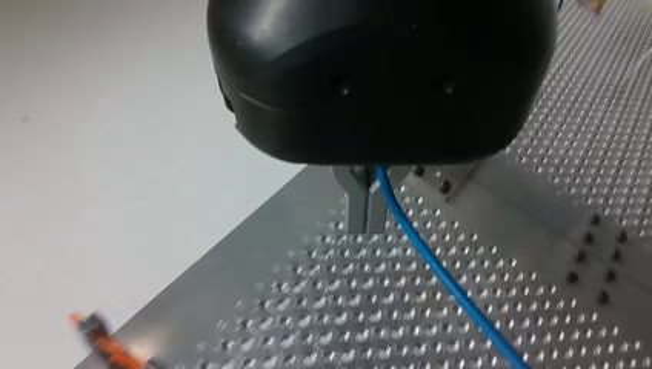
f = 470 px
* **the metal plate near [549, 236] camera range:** 45 cm
